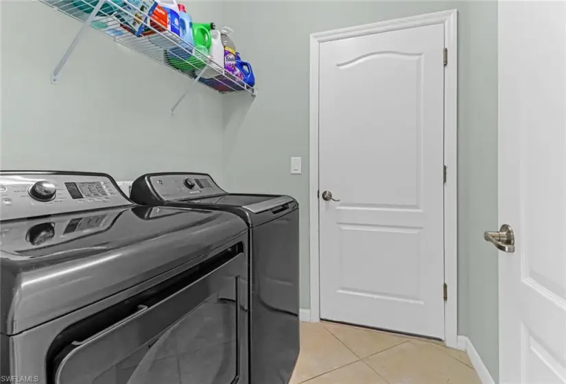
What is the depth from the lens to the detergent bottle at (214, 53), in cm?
189.7
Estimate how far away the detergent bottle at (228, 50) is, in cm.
209.0
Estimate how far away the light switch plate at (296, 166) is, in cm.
244.3
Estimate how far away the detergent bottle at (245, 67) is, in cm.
233.4
